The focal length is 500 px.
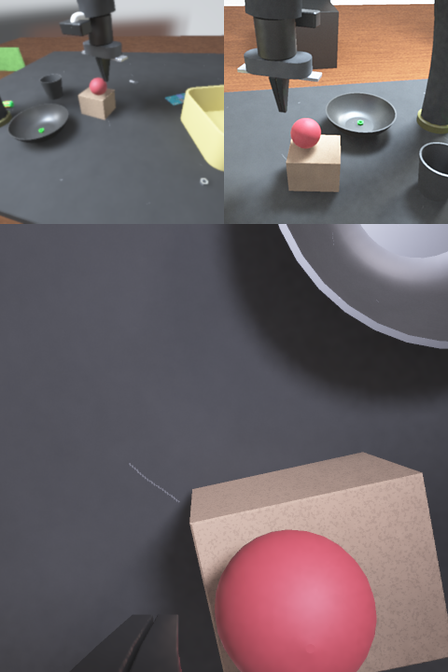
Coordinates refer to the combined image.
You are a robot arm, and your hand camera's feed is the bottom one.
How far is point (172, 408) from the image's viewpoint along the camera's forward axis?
0.26 m

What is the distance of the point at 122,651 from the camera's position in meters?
0.09

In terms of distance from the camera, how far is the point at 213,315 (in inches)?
9.98

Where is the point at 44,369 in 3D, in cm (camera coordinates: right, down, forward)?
(-9.2, -4.0, 25.2)

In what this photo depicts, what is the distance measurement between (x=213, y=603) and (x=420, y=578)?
0.264ft

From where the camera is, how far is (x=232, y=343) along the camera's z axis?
25.6 cm

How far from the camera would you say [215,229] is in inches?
9.81

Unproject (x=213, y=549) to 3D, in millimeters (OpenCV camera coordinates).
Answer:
(-4, 39, 193)

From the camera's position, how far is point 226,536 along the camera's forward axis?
0.631ft

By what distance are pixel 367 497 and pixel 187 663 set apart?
0.479 feet

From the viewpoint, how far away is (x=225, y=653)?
19.7 centimetres

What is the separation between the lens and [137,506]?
0.26m

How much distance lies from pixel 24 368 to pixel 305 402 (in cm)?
14.5

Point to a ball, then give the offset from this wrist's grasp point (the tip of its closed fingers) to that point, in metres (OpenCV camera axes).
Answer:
(295, 606), offset (0.039, -0.003, 0.010)

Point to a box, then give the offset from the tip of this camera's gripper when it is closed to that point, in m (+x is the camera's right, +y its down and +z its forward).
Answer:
[354, 519], offset (0.068, -0.021, 0.059)
